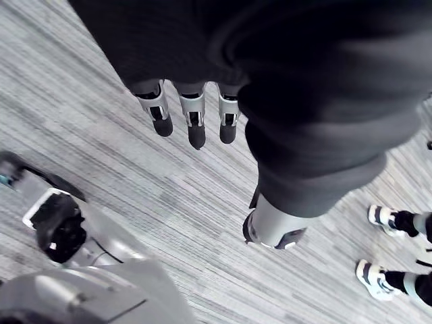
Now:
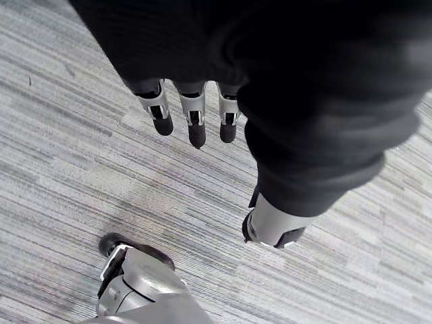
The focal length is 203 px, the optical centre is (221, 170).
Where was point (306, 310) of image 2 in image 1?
[273, 275]
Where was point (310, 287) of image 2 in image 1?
[279, 257]
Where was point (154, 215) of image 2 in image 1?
[154, 176]
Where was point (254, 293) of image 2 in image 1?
[233, 257]
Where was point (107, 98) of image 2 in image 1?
hidden
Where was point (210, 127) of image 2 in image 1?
[216, 102]
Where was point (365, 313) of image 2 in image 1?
[318, 283]
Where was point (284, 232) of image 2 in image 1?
on the gripper
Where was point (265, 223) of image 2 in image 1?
on the gripper
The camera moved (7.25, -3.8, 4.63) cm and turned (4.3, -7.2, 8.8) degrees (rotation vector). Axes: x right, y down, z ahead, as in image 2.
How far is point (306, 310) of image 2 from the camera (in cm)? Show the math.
In image 1: (273, 275)
Lens distortion: small
With the camera's turn undone = (273, 275) rotated by (-4.3, 7.2, -8.8) degrees = (323, 289)
Parallax in y = 289 - 310 = -21 px
Pixels from centre = 289 - 170 = 119 px
Depth = (focal length * move down - pixels from centre * move ahead) / parallax = (203 * (-3.8) - 119 * 4.63) / (-21) = (-771.4 - 550.97) / (-21) = -1322.37 / (-21) = 63.0 cm
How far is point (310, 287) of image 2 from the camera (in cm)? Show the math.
In image 1: (279, 257)
Lens distortion: small
With the camera's turn undone = (279, 257) rotated by (-4.3, 7.2, -8.8) degrees = (326, 268)
Parallax in y = 268 - 287 = -19 px
Pixels from centre = 268 - 170 = 98 px
Depth = (focal length * move down - pixels from centre * move ahead) / parallax = (203 * (-3.8) - 98 * 4.63) / (-19) = (-771.4 - 453.74) / (-19) = -1225.14 / (-19) = 64.5 cm
